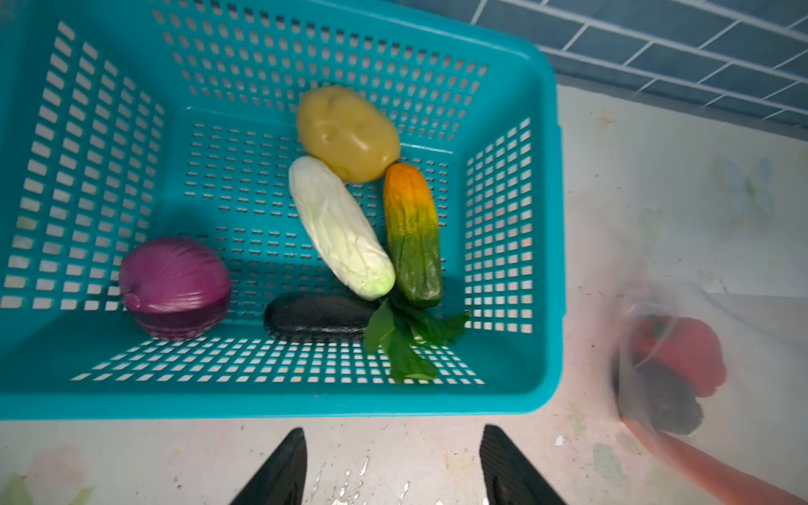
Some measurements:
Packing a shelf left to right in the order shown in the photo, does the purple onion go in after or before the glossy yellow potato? before
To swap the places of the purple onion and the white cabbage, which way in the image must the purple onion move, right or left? right
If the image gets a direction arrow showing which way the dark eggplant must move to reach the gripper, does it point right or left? right
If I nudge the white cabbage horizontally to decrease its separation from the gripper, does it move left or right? right
